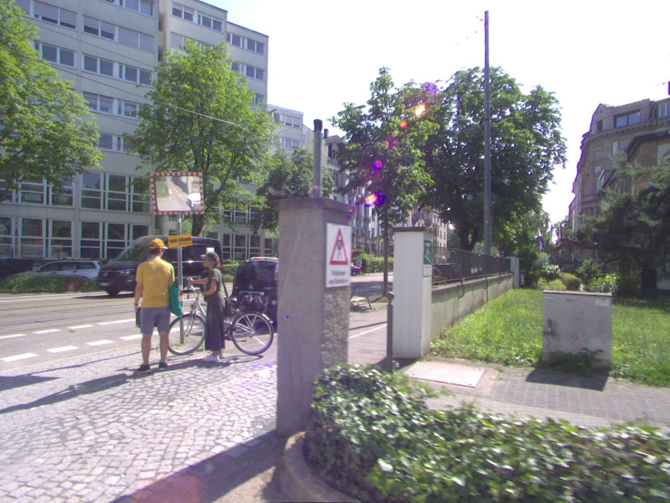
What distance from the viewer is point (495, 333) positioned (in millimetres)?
7730

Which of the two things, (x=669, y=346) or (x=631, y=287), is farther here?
(x=631, y=287)

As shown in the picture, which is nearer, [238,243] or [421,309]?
[421,309]

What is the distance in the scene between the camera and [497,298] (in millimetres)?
15029

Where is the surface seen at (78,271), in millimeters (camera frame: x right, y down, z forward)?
(-13129, 993, 20435)

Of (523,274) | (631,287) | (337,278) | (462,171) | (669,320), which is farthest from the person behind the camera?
(523,274)

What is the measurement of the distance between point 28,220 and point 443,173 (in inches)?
1289

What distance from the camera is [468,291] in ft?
32.3

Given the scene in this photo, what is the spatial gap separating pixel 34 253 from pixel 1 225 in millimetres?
5785

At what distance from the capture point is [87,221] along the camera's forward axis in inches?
1210

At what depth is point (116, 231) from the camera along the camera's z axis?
3392cm

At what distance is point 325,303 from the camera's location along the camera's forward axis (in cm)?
336

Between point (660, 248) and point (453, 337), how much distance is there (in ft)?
44.6

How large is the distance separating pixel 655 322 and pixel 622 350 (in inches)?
202

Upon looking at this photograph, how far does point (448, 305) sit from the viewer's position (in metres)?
7.90

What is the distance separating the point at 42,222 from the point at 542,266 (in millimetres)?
37441

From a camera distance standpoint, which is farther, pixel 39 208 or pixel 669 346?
pixel 39 208

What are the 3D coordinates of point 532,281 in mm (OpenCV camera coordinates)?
(11940, 1767, 25490)

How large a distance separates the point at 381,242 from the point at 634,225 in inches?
378

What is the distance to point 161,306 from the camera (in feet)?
18.2

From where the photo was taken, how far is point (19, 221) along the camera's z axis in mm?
28180

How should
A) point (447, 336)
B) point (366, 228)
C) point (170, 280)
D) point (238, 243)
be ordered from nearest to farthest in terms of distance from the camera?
point (170, 280) → point (447, 336) → point (238, 243) → point (366, 228)

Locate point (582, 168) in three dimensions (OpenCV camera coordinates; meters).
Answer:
(36.25, -11.71, 62.27)
